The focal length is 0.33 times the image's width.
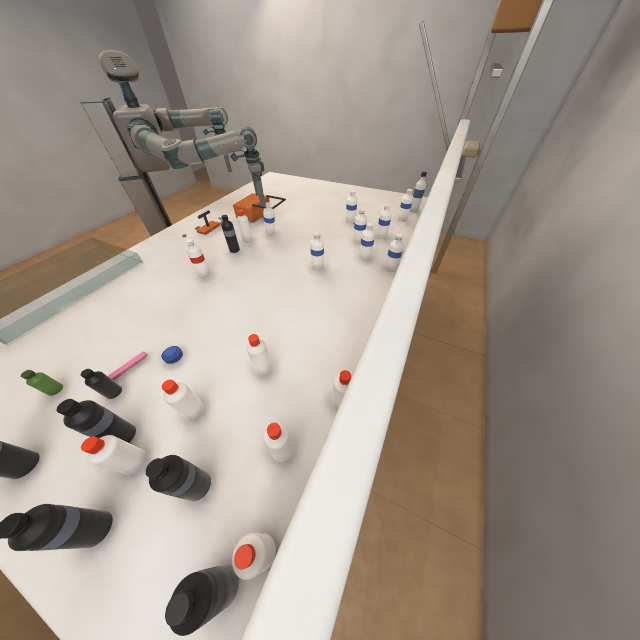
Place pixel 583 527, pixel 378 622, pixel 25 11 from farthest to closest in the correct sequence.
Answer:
1. pixel 25 11
2. pixel 378 622
3. pixel 583 527

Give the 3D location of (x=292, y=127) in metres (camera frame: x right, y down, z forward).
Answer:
(-0.319, -2.233, 2.795)

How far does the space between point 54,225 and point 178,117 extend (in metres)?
2.268

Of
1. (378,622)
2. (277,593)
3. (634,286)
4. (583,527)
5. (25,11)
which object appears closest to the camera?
(277,593)

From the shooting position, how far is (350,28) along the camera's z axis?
6.812 feet

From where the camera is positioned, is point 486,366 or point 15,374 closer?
point 15,374

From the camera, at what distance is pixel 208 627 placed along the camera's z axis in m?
0.427

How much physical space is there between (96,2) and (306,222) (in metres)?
3.539

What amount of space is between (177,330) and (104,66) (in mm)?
1429

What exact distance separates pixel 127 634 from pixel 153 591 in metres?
0.055

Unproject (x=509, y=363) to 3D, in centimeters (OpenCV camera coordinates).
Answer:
(106.6, 24.5, 135.5)

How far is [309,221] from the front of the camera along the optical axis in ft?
4.776

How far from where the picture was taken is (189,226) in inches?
55.98

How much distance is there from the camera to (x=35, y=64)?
2215 millimetres

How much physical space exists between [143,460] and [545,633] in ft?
3.910

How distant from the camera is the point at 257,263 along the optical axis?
116.7 centimetres

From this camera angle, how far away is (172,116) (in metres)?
1.591

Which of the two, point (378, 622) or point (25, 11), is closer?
point (378, 622)

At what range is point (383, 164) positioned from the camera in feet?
8.715

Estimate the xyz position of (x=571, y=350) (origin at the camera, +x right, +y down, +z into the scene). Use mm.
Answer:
(975, 118, 934)

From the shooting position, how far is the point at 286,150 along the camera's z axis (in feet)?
9.844

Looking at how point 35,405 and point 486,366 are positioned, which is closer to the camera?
point 35,405

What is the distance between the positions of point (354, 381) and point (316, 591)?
0.501 feet
